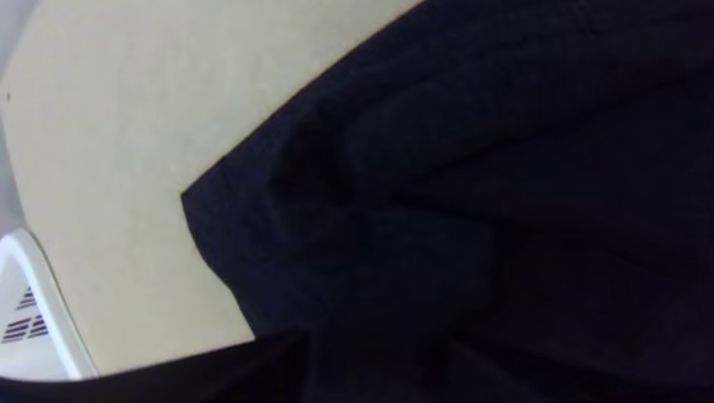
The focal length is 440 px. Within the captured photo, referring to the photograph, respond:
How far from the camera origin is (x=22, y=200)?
0.861 ft

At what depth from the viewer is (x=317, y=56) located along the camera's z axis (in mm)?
147

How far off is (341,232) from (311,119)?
3.3 centimetres

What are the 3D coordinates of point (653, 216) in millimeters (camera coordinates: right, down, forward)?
(79, 3, 98)

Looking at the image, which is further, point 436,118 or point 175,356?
point 175,356

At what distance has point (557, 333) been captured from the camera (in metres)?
0.11

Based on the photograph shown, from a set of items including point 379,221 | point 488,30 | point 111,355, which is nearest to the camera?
point 488,30

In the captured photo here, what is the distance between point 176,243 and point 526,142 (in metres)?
0.15

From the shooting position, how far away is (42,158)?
0.785ft

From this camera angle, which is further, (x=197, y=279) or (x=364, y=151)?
(x=197, y=279)

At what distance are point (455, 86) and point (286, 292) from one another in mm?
80

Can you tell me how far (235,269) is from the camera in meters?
0.15

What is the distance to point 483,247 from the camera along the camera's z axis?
116 millimetres

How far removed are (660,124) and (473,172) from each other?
2.10 inches

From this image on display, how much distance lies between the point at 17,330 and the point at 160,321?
1.231 ft

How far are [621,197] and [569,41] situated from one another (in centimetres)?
4.2

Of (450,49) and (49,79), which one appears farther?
(49,79)

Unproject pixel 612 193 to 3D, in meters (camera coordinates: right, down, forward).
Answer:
(0.065, -0.003, 0.100)

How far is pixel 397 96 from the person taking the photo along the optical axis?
113 millimetres

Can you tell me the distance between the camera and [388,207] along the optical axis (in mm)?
123

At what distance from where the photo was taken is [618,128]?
0.10 m

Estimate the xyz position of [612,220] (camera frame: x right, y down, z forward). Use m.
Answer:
(0.066, 0.004, 0.101)

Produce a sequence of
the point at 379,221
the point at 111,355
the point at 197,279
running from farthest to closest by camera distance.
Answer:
1. the point at 111,355
2. the point at 197,279
3. the point at 379,221
